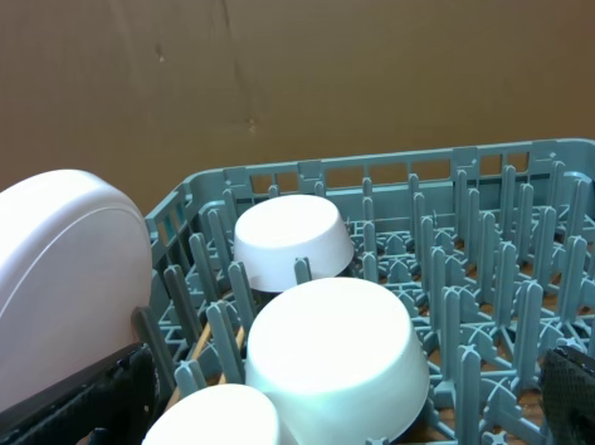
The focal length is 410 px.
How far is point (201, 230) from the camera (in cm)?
49.1
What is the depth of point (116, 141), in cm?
59.2
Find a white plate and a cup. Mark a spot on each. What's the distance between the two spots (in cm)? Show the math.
White plate: pixel (52, 249), depth ≈ 17.6 cm
Cup: pixel (336, 367), depth ≈ 21.0 cm
Difference across the image ≈ 13.8 cm
Depth difference = 21.0 − 17.6 = 3.4 cm
Total distance = √(difference across the image² + depth difference²) = √(13.8² + 3.4²) = 14.2 cm
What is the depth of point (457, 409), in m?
0.232
